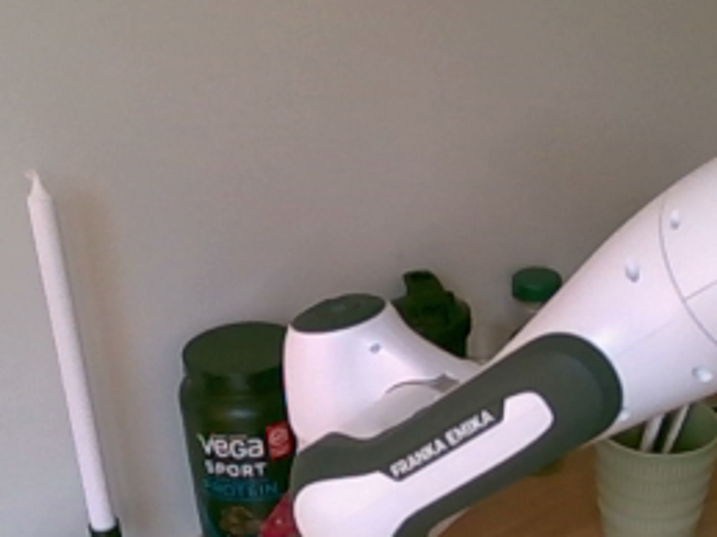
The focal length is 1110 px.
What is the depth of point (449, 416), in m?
0.611
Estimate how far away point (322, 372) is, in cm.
75.7
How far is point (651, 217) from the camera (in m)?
0.564
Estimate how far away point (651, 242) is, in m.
0.556
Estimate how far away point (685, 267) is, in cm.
54.0
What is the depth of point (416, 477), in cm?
63.9
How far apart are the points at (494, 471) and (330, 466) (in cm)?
11.4
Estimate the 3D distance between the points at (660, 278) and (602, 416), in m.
0.077
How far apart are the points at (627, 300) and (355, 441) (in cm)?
20.3
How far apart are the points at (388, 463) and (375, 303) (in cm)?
17.3
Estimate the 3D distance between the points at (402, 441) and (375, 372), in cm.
13.1
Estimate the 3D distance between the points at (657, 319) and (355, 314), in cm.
26.4
